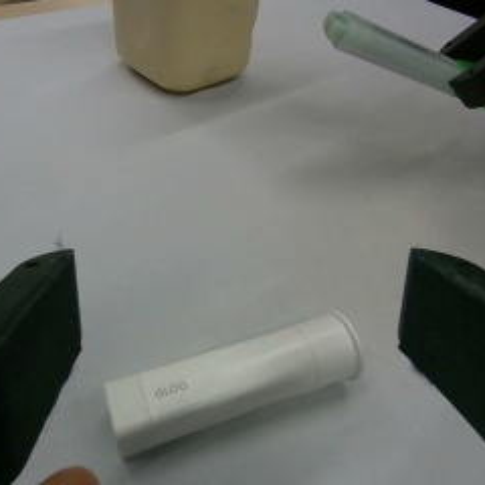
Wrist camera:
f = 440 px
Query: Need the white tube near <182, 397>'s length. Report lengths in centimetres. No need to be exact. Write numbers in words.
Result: Nine centimetres.
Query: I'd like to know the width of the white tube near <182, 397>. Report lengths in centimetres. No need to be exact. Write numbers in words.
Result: Two centimetres.
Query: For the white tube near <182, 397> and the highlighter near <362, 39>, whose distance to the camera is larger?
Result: The highlighter.
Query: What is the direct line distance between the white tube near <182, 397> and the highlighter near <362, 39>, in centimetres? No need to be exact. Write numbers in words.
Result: Twenty centimetres.
